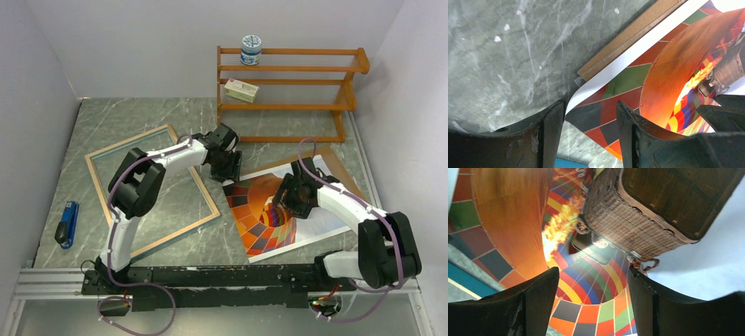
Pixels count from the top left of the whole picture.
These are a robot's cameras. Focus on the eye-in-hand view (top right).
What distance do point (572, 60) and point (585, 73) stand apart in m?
0.016

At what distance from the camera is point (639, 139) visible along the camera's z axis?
6.6 centimetres

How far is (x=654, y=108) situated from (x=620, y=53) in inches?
4.03

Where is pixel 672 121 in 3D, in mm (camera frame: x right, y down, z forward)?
(120, 58, 236)

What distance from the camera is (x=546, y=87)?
0.138 m

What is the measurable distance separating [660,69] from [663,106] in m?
0.065

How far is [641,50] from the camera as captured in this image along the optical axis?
14.5 cm

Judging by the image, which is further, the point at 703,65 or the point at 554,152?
the point at 703,65

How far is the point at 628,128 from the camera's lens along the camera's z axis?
0.087 m

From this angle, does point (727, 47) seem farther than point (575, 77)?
Yes

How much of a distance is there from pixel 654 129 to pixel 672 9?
0.379ft

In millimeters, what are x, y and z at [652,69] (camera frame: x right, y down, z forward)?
(60, -16, 163)

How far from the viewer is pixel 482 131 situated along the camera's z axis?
136 millimetres

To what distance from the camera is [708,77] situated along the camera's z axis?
0.691ft

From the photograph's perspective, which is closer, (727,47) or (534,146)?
(534,146)

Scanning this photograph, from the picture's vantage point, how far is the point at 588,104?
0.508 feet

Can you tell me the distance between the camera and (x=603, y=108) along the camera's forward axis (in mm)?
167

